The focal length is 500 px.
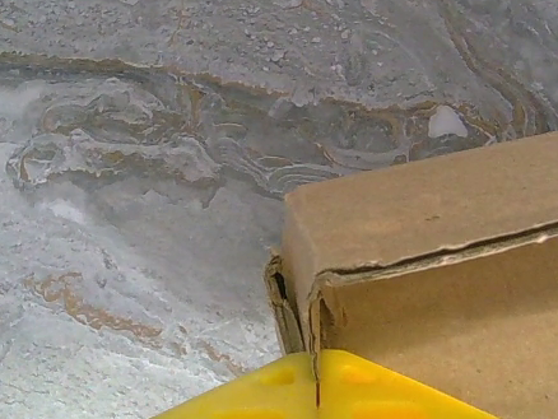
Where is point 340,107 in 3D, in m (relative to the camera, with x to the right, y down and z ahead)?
(0.033, -0.054, 0.261)

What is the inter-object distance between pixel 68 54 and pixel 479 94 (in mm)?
217

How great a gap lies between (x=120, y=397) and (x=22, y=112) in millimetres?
151

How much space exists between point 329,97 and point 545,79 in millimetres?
122

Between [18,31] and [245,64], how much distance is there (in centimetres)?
11.6

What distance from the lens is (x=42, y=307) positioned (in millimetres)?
254

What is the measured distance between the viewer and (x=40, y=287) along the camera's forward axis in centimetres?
25.5

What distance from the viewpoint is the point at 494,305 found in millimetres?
151

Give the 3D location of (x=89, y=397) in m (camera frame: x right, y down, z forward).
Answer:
(-0.093, 0.093, 0.254)

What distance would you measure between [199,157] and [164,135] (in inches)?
0.81

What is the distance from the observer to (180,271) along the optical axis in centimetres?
25.7

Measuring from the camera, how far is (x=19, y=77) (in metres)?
0.26

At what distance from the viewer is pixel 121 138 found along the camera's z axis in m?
0.26

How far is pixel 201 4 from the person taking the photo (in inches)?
10.24

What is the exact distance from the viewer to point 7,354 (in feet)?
0.83

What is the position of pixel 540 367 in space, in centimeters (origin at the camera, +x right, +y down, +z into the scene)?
(8.1, 4.9, 15.1)

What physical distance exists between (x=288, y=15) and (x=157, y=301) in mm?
163

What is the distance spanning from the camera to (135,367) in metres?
0.26
